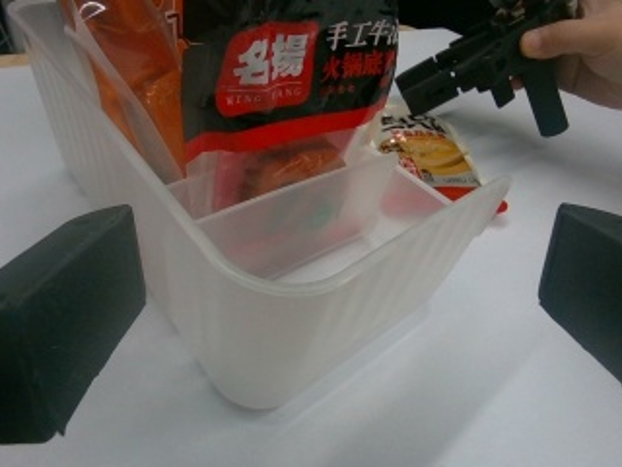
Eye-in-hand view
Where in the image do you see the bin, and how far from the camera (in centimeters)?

x=290, y=329, 12.2cm

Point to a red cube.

I can't see the red cube here.

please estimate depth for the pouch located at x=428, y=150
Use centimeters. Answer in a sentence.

The pouch located at x=428, y=150 sits about 32.8cm away.

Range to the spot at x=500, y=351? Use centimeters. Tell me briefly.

Somewhere near 21.6cm.

